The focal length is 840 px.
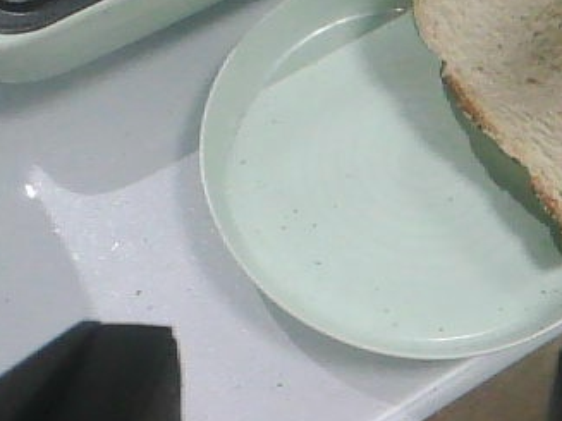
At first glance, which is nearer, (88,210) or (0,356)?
(0,356)

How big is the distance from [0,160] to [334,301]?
0.155 meters

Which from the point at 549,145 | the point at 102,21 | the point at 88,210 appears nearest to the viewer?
the point at 549,145

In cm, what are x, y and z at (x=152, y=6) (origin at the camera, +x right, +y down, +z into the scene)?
(-5.1, -8.2, 34.7)

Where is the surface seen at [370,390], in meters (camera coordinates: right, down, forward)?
(0.034, 0.069, 0.321)

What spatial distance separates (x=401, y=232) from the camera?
34.2cm

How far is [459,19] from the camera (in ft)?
1.105

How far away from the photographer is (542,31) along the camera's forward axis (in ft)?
1.049

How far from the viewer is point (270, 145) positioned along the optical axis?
1.187ft

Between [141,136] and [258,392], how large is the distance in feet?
0.406

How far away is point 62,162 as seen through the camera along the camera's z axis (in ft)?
1.216

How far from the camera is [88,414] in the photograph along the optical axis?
9.5cm

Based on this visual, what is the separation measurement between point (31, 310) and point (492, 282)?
182mm

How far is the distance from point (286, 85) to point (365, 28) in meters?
0.047

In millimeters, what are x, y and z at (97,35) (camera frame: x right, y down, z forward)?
(-72, -70, 346)

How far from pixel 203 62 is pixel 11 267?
12.0cm

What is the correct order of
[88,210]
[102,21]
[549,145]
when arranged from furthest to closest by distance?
[88,210] → [102,21] → [549,145]

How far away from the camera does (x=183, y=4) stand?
14.09 inches

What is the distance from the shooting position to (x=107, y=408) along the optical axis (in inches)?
3.79

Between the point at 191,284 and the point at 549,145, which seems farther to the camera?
the point at 191,284

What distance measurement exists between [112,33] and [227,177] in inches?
2.91

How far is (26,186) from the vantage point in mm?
367

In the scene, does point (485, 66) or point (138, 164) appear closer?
point (485, 66)
